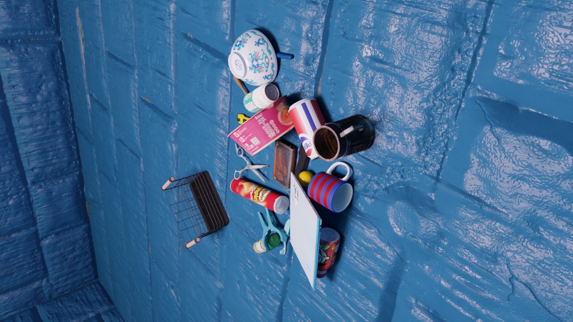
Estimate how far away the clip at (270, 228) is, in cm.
117.4
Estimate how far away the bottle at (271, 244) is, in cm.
124.2
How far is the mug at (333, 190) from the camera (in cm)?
94.7
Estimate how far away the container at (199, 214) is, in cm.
145.3
